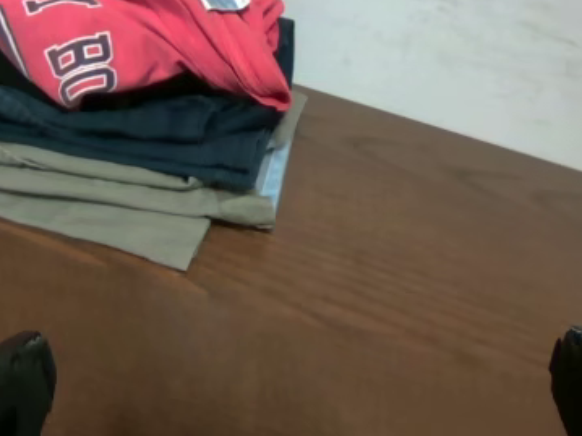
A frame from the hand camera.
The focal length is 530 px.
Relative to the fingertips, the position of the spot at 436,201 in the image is higher.
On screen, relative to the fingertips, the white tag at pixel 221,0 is higher.
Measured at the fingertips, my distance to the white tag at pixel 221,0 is 33.1 centimetres.
